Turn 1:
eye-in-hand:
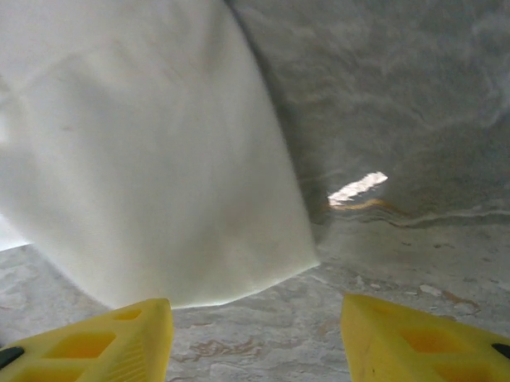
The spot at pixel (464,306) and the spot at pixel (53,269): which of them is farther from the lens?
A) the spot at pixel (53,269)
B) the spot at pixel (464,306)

A)

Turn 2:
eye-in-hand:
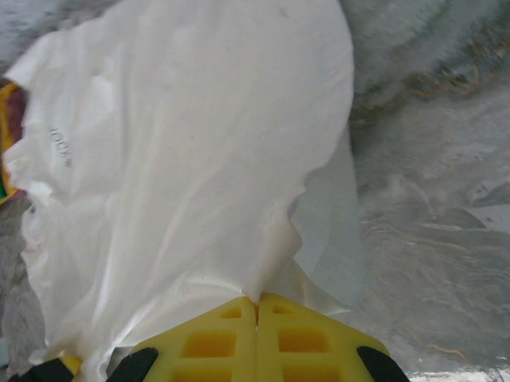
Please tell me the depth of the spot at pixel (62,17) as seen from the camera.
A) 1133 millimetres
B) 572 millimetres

B)

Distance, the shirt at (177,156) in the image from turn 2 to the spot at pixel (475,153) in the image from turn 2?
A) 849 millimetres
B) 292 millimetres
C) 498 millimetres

B)

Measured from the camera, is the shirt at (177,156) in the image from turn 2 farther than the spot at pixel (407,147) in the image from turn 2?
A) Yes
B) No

A)

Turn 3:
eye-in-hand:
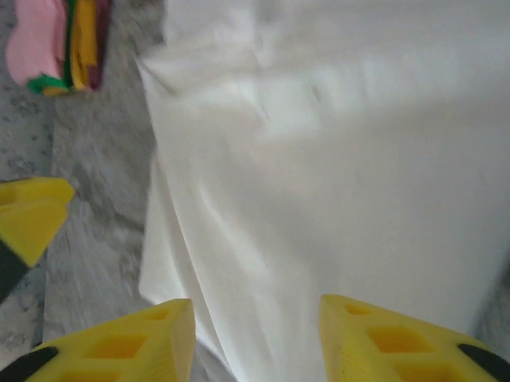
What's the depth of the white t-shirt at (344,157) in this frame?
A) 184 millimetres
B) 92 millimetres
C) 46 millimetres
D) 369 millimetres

A)

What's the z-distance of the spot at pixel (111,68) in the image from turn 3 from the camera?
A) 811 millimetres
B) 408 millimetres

B)

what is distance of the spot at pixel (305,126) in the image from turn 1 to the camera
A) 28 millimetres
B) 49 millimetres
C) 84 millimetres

C)

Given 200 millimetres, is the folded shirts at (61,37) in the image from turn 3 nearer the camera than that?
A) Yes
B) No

B)

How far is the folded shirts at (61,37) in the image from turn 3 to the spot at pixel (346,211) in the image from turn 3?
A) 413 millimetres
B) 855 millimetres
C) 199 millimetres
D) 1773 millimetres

A)

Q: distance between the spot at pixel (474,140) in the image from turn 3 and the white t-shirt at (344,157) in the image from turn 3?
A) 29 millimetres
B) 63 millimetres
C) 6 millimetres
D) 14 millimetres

B)

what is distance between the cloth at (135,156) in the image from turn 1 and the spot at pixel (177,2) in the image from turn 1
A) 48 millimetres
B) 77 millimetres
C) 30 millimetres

A)

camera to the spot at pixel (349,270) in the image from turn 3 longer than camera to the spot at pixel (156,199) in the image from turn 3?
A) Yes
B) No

B)

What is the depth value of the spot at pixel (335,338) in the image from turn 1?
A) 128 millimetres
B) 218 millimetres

A)

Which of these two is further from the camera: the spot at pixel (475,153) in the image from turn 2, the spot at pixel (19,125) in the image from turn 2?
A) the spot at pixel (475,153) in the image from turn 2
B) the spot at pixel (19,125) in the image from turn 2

B)

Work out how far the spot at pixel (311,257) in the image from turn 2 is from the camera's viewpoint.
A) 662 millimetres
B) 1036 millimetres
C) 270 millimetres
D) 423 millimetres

C)

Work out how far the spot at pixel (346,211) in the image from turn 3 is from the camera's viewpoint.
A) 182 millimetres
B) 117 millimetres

A)

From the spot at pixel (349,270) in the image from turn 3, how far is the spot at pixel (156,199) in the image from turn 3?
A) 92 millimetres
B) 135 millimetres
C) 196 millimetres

C)

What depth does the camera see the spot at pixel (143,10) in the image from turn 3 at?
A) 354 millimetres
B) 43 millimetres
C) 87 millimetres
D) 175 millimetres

A)

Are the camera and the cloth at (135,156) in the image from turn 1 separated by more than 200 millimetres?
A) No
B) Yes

A)

